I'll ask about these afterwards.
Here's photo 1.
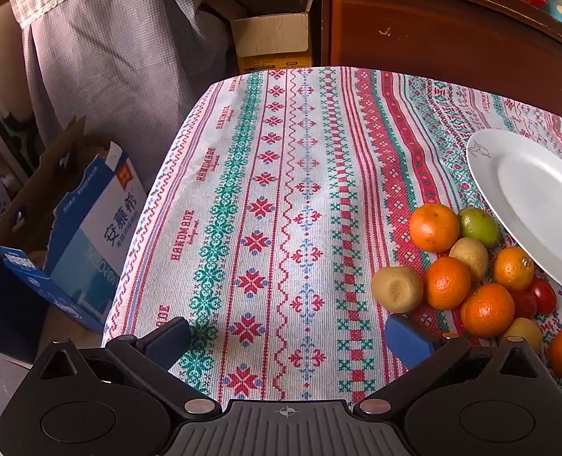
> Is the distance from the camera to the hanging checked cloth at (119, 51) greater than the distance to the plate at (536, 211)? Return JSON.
{"estimate": true}
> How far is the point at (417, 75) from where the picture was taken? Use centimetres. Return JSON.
{"estimate_cm": 31.7}
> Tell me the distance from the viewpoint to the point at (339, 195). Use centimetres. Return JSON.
{"estimate_cm": 20.2}
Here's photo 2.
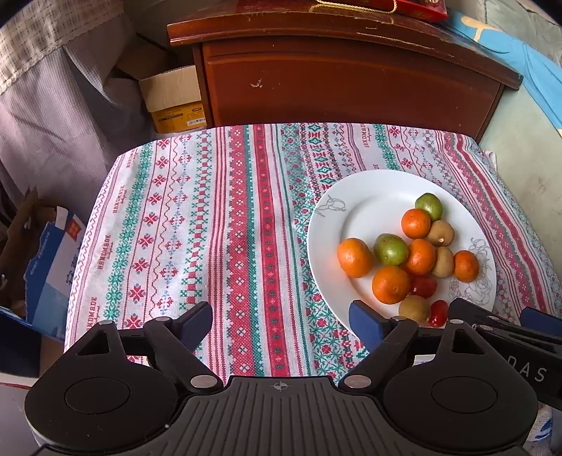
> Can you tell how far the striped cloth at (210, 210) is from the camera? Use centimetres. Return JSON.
{"estimate_cm": 26.3}
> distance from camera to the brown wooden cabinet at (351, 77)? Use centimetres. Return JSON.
{"estimate_cm": 27.0}
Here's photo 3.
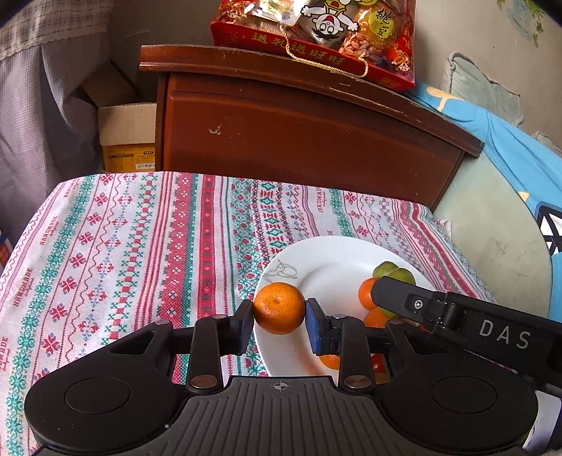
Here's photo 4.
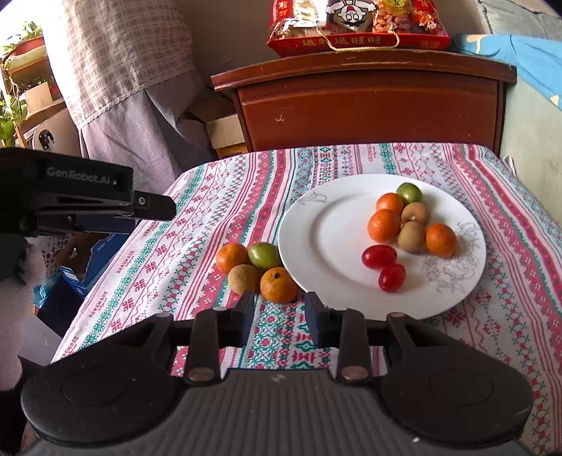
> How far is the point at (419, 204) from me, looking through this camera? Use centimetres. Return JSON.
{"estimate_cm": 22.9}
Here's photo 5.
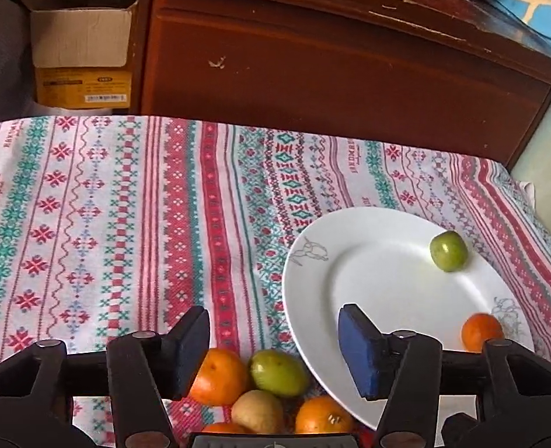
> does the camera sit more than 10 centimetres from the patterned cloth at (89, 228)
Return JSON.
{"estimate": true}
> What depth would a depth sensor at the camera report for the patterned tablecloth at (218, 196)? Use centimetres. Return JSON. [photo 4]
{"estimate_cm": 38.1}
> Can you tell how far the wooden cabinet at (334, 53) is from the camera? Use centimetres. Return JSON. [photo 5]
{"estimate_cm": 36.3}
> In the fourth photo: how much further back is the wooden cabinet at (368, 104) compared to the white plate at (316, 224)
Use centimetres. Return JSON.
{"estimate_cm": 7.4}
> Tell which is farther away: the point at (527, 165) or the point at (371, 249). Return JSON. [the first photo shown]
{"estimate": "point at (527, 165)"}
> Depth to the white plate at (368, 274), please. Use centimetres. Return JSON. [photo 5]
{"estimate_cm": 31.4}
